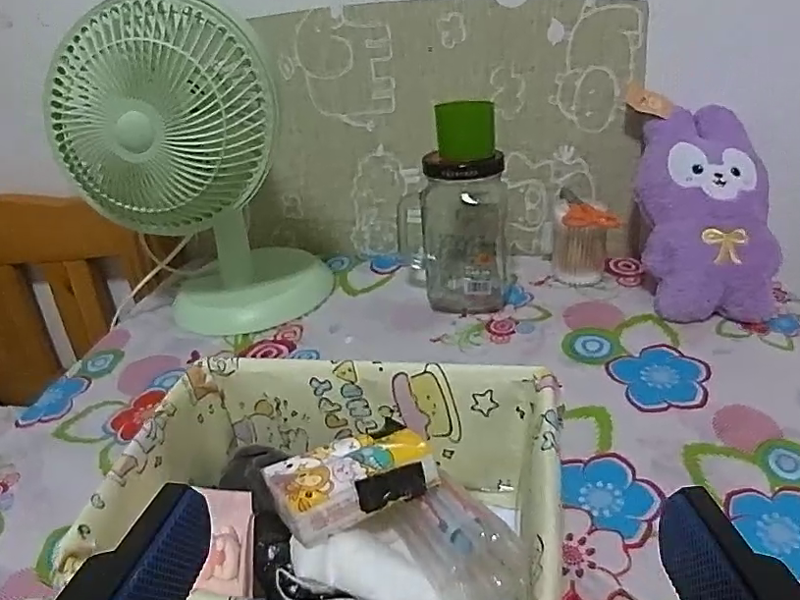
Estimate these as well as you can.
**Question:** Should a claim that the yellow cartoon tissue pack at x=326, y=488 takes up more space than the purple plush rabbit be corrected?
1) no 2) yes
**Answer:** 2

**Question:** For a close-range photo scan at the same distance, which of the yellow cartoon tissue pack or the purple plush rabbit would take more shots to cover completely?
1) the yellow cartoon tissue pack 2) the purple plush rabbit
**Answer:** 2

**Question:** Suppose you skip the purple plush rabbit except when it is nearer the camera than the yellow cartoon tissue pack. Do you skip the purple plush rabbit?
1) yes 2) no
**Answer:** 1

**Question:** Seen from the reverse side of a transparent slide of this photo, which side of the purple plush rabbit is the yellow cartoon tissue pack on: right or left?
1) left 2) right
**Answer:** 2

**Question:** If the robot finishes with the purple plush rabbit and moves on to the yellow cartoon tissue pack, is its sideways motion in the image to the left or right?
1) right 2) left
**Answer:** 2

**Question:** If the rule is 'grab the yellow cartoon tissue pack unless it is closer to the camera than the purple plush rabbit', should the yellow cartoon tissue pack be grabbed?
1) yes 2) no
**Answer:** 2

